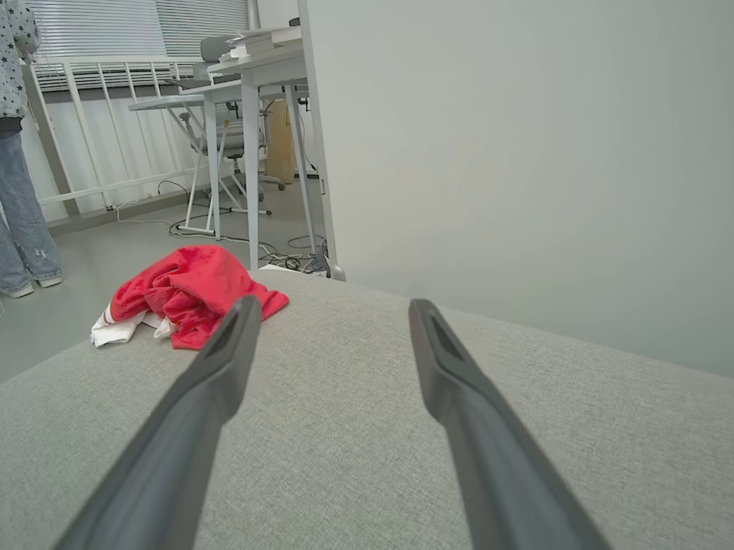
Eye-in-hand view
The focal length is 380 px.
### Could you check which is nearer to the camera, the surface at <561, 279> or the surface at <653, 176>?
the surface at <653, 176>

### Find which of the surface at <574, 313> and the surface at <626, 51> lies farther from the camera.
the surface at <574, 313>

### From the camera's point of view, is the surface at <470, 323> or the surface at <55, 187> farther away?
the surface at <55, 187>

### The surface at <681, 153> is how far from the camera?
18.5 inches

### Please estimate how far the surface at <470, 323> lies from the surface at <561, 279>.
9.7 inches

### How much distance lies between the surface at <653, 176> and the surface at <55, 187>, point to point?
126.1 inches

